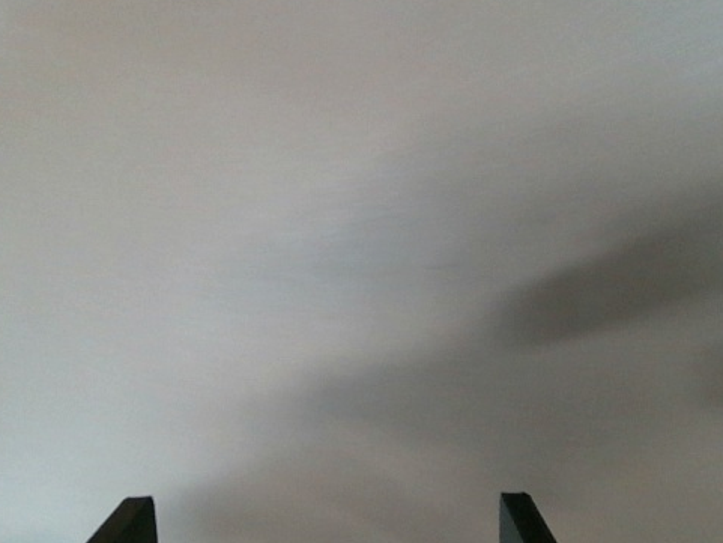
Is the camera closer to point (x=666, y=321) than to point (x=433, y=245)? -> Yes.
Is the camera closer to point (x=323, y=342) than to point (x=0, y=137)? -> Yes.
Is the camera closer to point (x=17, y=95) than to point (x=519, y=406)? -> No.
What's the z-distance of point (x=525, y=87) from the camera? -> 18.0cm.
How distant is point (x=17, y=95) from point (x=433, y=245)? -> 22.6cm.
